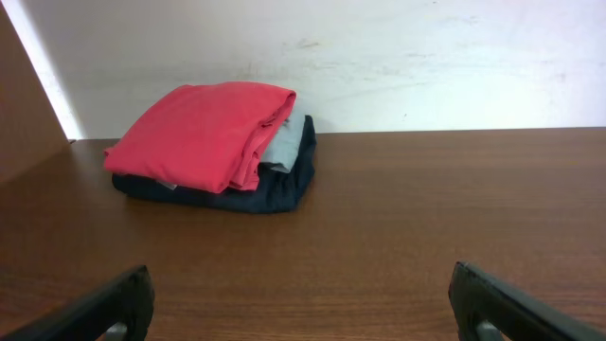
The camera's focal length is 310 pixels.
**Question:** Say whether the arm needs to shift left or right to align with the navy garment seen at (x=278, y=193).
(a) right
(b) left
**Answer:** b

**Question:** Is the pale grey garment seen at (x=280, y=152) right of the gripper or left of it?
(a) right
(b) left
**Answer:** b

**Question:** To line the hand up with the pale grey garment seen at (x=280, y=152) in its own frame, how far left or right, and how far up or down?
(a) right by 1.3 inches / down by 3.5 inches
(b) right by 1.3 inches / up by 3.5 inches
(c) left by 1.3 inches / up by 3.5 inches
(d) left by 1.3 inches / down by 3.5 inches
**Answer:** d

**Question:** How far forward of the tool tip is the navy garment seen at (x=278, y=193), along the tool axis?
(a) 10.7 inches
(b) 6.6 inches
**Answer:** a

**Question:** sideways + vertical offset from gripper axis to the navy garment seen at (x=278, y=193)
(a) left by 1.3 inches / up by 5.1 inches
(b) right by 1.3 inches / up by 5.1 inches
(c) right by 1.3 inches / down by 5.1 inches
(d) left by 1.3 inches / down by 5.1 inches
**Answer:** d

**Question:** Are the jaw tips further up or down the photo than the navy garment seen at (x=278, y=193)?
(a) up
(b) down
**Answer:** b

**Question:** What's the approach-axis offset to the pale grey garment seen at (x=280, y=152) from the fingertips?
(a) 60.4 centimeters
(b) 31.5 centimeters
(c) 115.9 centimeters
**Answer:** b

